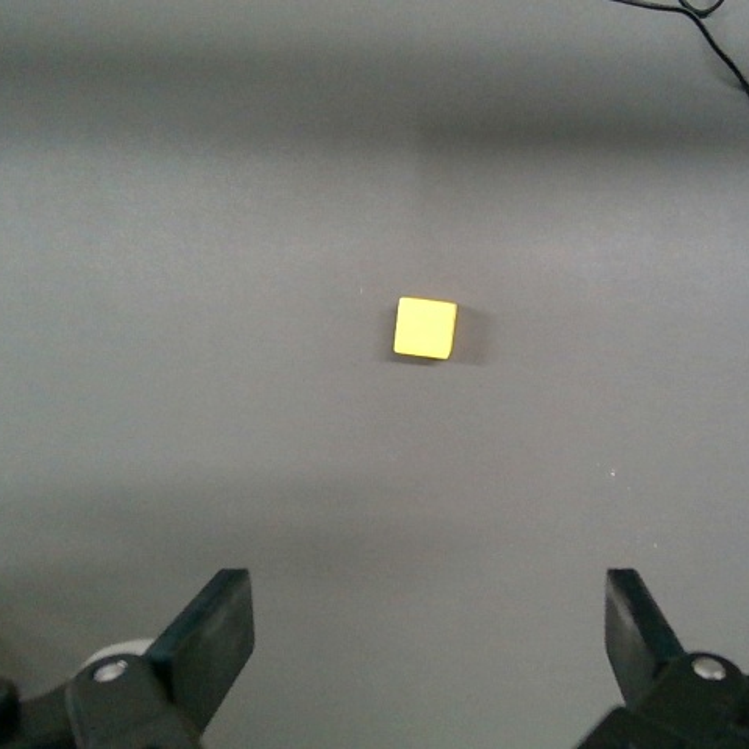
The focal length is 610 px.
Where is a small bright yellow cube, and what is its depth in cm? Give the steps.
Location: (426, 320)
Endpoints: (421, 357), (428, 299)
Size in the image = sqrt((428 - 421)^2 + (357 - 299)^2) = 58 px
Physical size: about 5.2 cm
Distance from the camera = focal length * physical size / size in the image = 610 * 5.2 / 58 = 54.7 cm
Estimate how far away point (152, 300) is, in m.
0.60
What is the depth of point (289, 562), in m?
0.62
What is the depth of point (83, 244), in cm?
59.7
